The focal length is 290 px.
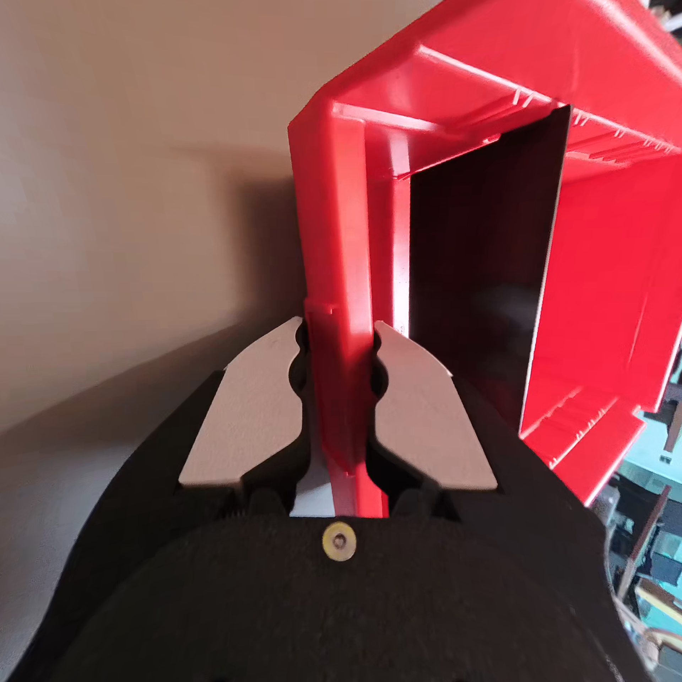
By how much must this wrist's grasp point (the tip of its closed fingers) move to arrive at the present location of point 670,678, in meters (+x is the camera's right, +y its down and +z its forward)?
(0.618, 0.641, 0.392)

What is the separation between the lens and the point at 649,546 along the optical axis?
233.0 centimetres

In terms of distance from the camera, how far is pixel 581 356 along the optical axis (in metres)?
0.279

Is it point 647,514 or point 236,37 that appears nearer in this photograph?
point 236,37

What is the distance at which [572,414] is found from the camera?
24.3cm

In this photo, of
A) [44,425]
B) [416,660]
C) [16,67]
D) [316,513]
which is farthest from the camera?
[316,513]

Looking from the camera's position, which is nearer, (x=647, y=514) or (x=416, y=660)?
(x=416, y=660)

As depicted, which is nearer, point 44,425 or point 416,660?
point 416,660

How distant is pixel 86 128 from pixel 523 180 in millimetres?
157

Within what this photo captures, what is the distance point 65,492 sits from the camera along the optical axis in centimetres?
11.3

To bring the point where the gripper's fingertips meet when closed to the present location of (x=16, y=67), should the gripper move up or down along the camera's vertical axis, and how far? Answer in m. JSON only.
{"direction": "up", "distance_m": 0.071}

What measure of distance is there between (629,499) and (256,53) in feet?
12.251

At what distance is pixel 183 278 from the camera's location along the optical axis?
0.389 feet

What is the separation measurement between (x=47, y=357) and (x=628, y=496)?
148.45 inches

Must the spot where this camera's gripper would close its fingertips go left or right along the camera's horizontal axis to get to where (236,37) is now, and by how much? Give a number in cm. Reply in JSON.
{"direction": "left", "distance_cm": 3.9}

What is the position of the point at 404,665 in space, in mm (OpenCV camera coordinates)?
(8, 43, 38)

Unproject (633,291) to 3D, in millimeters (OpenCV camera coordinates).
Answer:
(246, -41, 241)

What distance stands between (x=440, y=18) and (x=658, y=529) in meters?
3.767

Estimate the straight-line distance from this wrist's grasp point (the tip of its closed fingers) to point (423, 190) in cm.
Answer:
8.5

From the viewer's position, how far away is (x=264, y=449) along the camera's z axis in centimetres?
6.9

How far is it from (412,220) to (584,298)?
0.710ft

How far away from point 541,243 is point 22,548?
0.763ft

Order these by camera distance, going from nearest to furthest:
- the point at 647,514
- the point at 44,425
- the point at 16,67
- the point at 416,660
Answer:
the point at 416,660 → the point at 16,67 → the point at 44,425 → the point at 647,514

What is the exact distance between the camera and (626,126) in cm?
13.6

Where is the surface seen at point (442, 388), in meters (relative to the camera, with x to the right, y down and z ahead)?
(0.031, 0.015, 0.089)

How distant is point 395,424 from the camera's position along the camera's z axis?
0.251 feet

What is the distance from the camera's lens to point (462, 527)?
53mm
